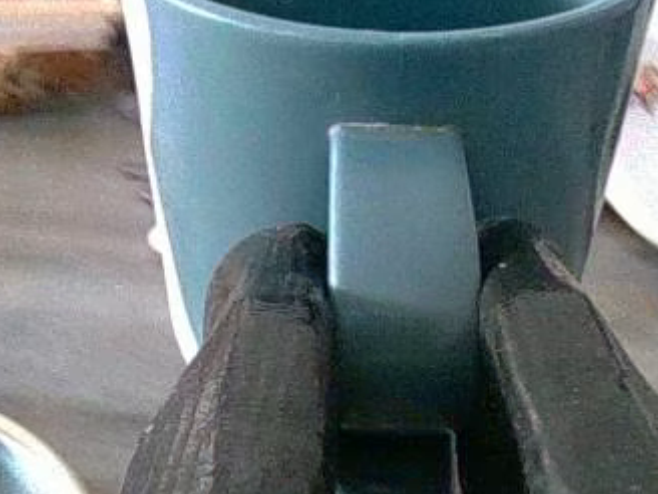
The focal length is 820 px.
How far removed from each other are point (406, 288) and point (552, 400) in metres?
0.02

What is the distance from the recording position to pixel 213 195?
0.11m

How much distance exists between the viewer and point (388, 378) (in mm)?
77

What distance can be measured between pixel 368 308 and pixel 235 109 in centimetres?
3.2

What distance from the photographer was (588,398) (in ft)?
0.21

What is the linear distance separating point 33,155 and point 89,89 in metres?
0.08

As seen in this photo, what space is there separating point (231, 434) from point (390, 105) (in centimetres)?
4.1

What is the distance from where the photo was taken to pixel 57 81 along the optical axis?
18.19 inches

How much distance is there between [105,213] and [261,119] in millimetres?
298

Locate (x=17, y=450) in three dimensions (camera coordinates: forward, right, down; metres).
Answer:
(0.193, -0.074, 0.048)

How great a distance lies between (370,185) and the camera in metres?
0.08

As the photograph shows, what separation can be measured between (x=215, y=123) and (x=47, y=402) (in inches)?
7.06

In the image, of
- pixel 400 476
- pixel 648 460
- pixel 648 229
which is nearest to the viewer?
pixel 648 460

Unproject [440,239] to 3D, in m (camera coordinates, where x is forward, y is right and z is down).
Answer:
(0.079, 0.011, -0.001)

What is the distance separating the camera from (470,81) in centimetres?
8.6

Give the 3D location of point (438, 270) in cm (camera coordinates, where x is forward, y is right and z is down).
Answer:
(7.8, 1.0, 0.2)

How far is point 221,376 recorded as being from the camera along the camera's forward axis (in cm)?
6.6

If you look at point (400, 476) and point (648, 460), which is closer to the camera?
point (648, 460)

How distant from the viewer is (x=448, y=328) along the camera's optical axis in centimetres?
7.6

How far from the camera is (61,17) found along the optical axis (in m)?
0.44

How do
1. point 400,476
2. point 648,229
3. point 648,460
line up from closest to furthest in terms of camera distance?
point 648,460 → point 400,476 → point 648,229

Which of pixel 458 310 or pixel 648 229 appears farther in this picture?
pixel 648 229

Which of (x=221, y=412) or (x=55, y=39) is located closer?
(x=221, y=412)
